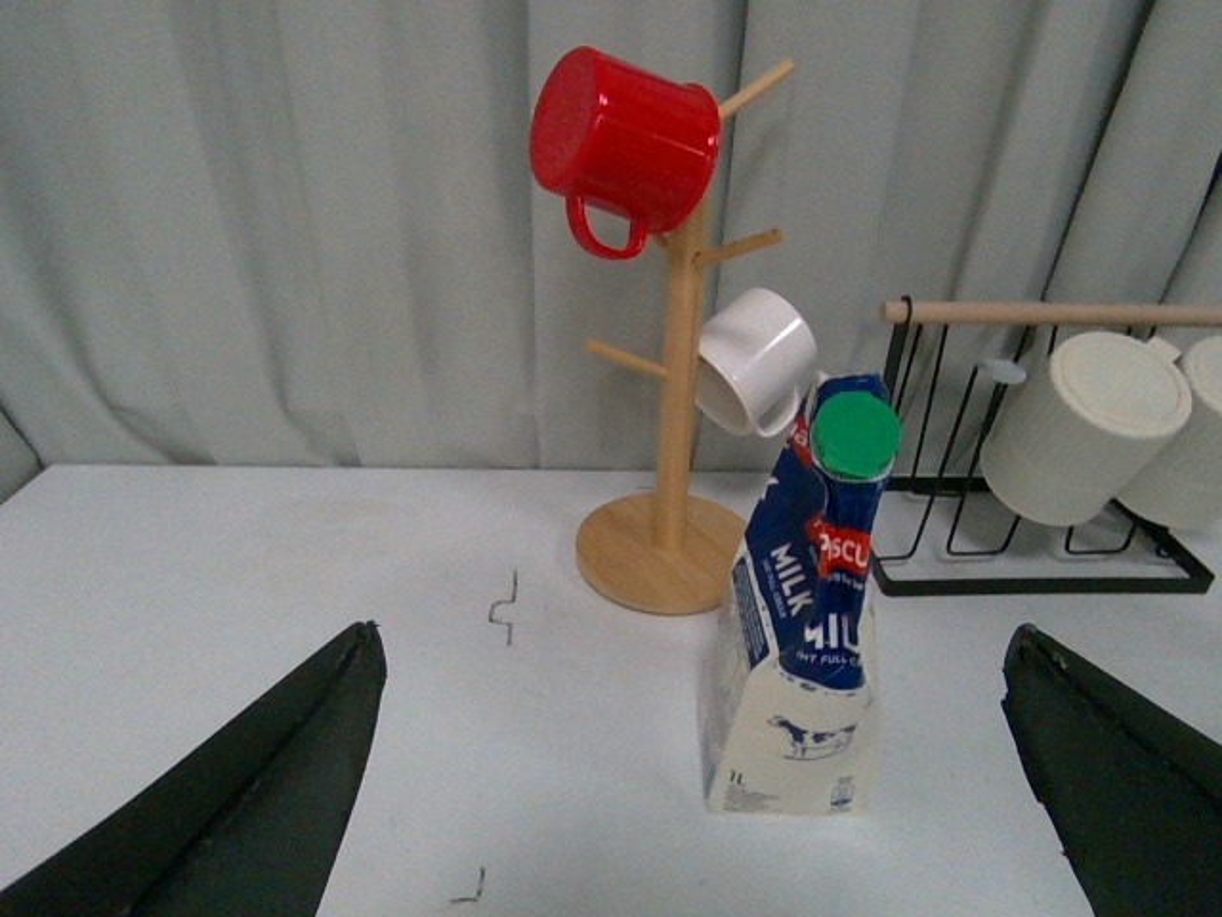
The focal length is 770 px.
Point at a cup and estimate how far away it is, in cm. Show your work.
Location: (757, 344)
Edge pixels: (729, 430), (775, 294)
Apparent span = √((775 - 729)² + (430 - 294)²) = 144 px
True span ≈ 8.9 cm
Distance = focal length · true span / apparent span = 770 · 8.9 / 144 = 47.6 cm
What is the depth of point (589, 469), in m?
0.62
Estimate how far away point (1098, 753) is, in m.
0.08
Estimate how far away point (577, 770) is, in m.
0.38
